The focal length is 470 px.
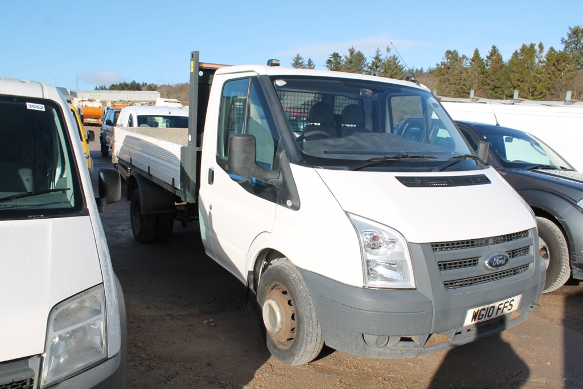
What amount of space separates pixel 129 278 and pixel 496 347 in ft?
12.9

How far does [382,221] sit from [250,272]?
4.47 ft

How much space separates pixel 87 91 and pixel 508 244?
81106 millimetres

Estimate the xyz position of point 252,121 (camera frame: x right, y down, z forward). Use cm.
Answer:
(-32, -60, 389)

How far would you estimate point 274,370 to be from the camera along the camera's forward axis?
354 centimetres

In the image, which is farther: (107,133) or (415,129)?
(107,133)

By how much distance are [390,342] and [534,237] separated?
4.62 ft

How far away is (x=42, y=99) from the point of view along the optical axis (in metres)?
3.21

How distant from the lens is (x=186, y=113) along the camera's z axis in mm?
12711

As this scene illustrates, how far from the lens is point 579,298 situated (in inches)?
219

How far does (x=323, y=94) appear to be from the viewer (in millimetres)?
3980

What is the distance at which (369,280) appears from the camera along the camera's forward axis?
2.85 meters

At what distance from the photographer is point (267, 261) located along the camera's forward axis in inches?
147

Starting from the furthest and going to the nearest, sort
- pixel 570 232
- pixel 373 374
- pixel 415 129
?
pixel 570 232 > pixel 415 129 > pixel 373 374

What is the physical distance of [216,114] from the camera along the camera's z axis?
14.6 ft

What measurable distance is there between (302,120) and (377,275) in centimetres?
142

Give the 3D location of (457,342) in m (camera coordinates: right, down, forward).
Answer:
(1.07, 0.95, 3.06)

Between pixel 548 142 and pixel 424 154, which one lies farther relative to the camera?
pixel 548 142

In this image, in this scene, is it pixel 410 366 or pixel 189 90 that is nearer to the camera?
pixel 410 366

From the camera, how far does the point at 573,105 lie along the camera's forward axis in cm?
1377

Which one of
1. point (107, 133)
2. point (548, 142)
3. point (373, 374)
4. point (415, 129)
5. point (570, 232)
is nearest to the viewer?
point (373, 374)

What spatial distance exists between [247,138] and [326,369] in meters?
1.83

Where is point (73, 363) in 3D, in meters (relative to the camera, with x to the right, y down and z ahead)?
(-0.99, 0.77, 2.16)
